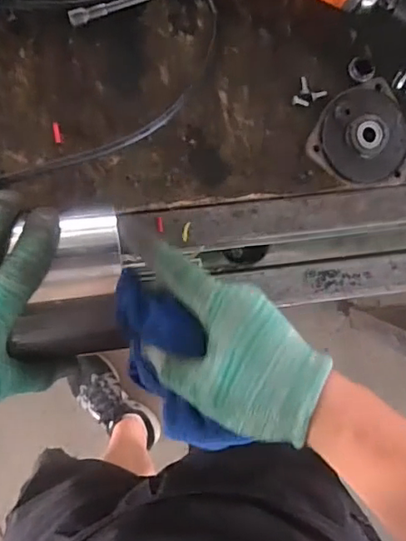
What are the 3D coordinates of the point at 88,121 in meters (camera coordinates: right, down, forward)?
(-0.102, -0.133, 0.478)

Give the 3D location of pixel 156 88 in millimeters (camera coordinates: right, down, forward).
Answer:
(-42, -164, 485)

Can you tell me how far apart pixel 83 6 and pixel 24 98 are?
0.309 ft

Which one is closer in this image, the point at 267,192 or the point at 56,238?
the point at 56,238

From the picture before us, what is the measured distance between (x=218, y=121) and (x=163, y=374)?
0.248 metres

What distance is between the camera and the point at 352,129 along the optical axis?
19.24 inches

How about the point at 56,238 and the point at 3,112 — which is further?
the point at 3,112

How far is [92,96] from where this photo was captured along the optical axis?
48.0cm

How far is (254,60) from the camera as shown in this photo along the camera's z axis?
19.39 inches

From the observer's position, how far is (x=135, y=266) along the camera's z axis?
0.374m

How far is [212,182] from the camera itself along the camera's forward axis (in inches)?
19.46

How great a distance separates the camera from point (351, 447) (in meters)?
0.321

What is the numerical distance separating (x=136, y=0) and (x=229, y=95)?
0.115m

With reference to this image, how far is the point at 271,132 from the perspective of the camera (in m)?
0.493

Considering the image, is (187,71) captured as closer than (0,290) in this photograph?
No

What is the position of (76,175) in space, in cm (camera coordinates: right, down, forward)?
(-11.1, -8.4, 47.4)

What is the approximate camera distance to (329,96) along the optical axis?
1.613 ft

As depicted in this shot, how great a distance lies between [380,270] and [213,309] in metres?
0.253

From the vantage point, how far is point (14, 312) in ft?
1.139

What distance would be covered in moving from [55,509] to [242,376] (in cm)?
39.5

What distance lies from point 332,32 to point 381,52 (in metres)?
0.050
